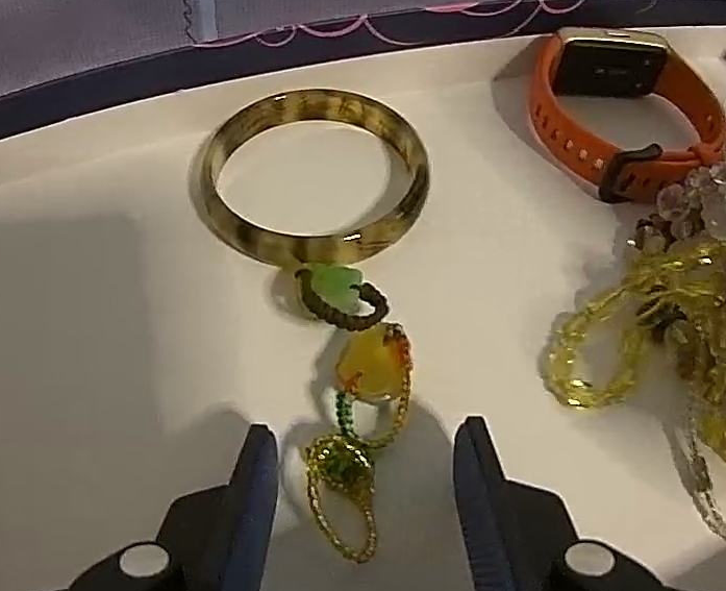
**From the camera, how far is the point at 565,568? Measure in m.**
0.075 m

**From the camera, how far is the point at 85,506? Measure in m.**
0.124 m

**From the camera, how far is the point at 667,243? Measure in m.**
0.159 m

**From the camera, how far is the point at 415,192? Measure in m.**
0.165 m

